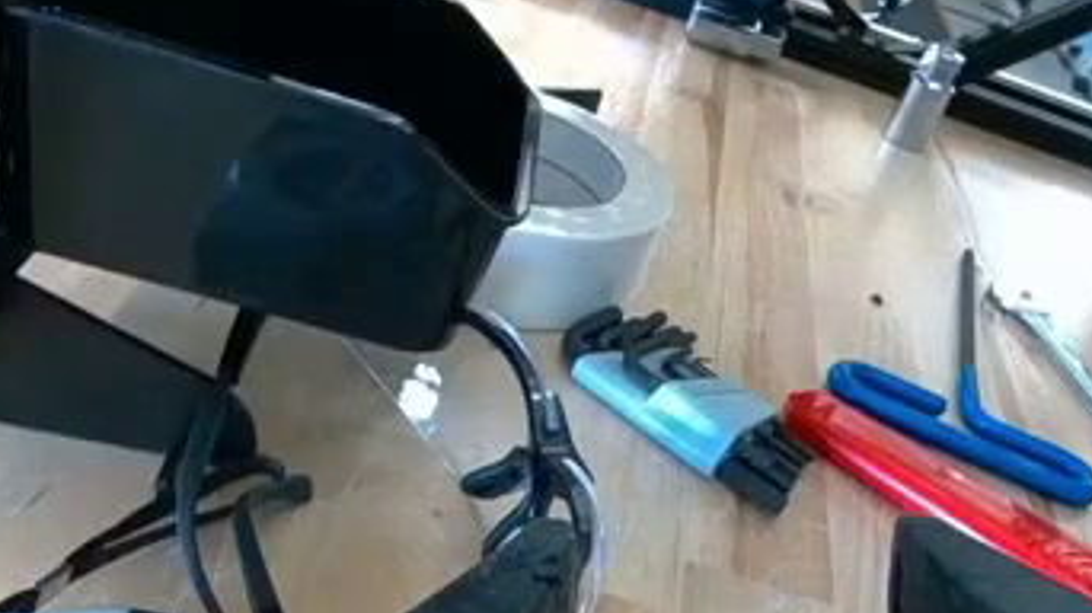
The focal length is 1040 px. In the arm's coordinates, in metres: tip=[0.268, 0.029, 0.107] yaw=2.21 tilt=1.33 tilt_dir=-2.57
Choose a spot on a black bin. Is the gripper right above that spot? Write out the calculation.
Black bin: at (269, 116)
Going straight down, the gripper lands: below the picture
Offset right in the picture: about -0.081 m
Offset up in the picture: about 0.099 m
Picture right, in the arm's axes = (cos(yaw), sin(yaw)) = (cos(2.21), sin(2.21)) = (-0.597, 0.803)
Picture up, in the arm's axes = (-sin(yaw), cos(yaw)) = (-0.803, -0.597)
Move = offset right * picture right + offset up * picture up = -0.081 * (-0.597, 0.803) + 0.099 * (-0.803, -0.597) = (-0.031, -0.124) m
New position = tip + move = (0.268, 0.029) + (-0.031, -0.124) = (0.237, -0.095) m
Distance to move = sqrt((-0.031)^2 + (-0.124)^2) = 0.128 m
Lined up (within 0.02 m)? 0.128 >= 0.02, so no
